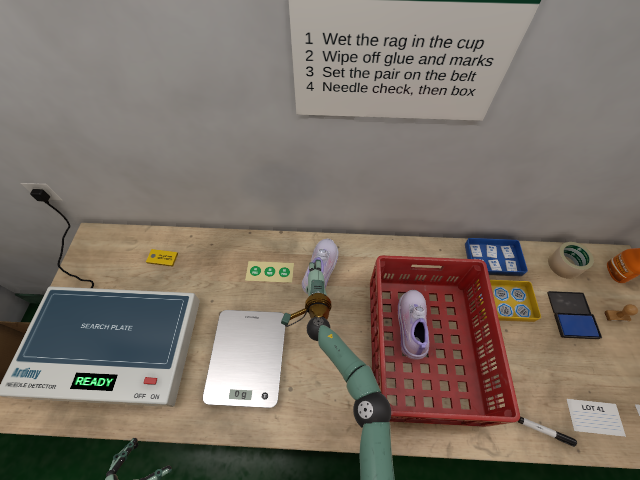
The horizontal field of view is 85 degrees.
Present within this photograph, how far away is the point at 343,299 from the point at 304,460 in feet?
3.195

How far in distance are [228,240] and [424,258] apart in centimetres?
64.5

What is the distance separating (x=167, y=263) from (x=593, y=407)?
1289mm

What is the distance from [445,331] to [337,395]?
362 millimetres

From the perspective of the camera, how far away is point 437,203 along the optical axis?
105.4 centimetres

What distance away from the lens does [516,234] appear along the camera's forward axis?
1176 millimetres

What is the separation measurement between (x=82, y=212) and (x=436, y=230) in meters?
1.201

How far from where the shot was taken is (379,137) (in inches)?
33.36

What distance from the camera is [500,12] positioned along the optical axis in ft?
1.955

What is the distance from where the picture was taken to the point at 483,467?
5.178 feet

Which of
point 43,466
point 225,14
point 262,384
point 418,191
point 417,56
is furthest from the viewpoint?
point 43,466

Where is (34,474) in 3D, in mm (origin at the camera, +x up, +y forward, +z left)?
(-1047, 1563, 1275)

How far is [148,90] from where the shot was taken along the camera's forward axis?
2.513ft

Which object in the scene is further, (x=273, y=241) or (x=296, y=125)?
(x=273, y=241)

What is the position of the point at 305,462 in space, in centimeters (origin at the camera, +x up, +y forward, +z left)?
(-101.0, 158.8, 6.6)

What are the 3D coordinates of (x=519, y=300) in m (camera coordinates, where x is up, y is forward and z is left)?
(-0.186, 1.078, -0.615)

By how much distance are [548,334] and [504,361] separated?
0.313 metres

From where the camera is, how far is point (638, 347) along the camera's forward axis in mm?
1009

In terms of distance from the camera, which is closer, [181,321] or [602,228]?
[181,321]

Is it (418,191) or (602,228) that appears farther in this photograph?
(602,228)

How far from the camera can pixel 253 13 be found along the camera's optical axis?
2.035 ft

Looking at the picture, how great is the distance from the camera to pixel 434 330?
102.2 cm

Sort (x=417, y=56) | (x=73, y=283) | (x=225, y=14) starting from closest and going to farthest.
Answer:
(x=225, y=14) < (x=417, y=56) < (x=73, y=283)
